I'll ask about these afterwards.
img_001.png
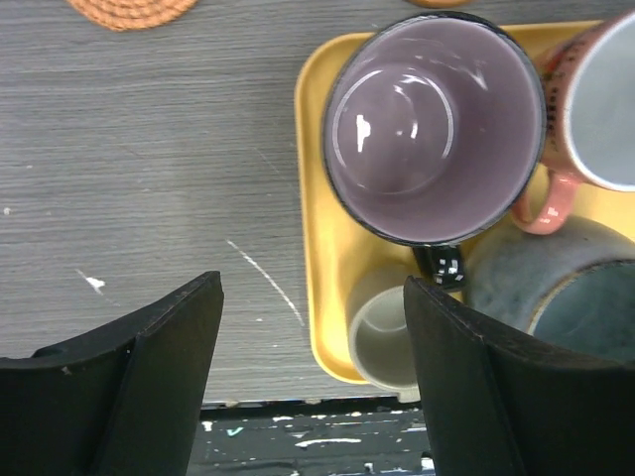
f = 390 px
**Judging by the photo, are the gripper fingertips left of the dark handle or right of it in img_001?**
Left

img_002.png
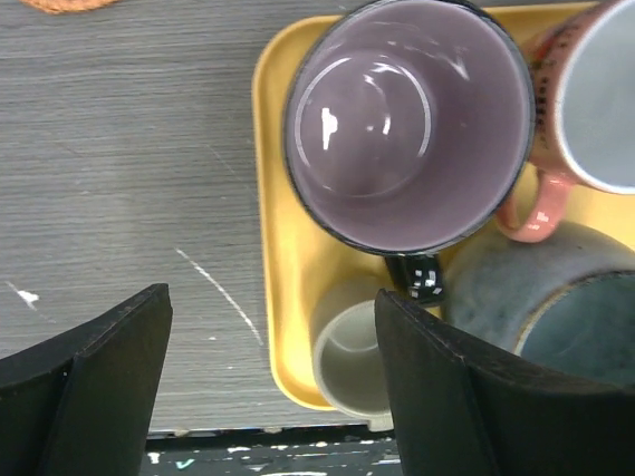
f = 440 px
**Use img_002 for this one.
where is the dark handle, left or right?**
Right

